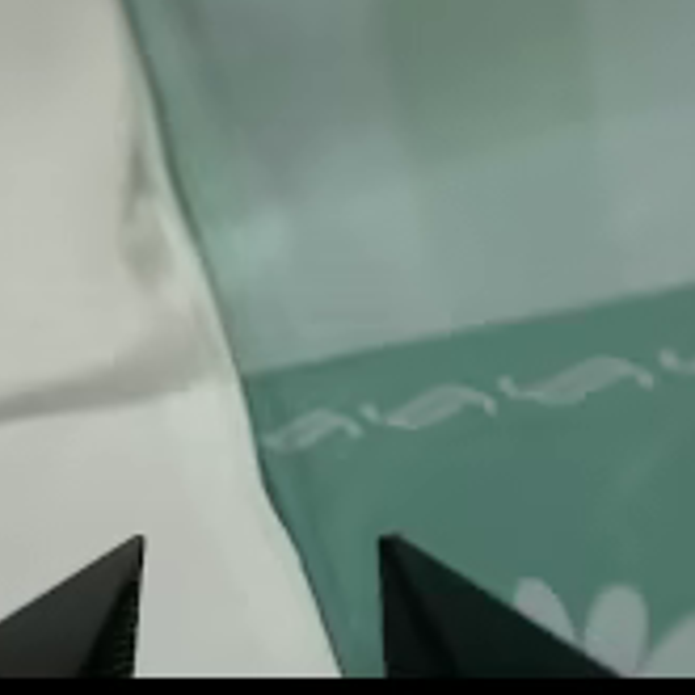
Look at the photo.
Camera distance of the spot at x=94, y=292? [metres] Answer: about 0.28 m
Please report how much more distance separates the camera from the spot at x=183, y=469 than from the spot at x=638, y=14. [metres] Answer: about 0.09 m
Pick the nearer of the spot at x=646, y=355 and the spot at x=200, y=629. Answer: the spot at x=646, y=355
Between the spot at x=200, y=629 and the spot at x=183, y=469, how far is it? [metres] Answer: about 0.06 m
What distance is the spot at x=271, y=343 from the camera at? [metres] Answer: about 0.27 m
If you measured straight from the spot at x=271, y=343 to the spot at x=296, y=149 with a ruler, what would you get? [metres] Answer: about 0.06 m
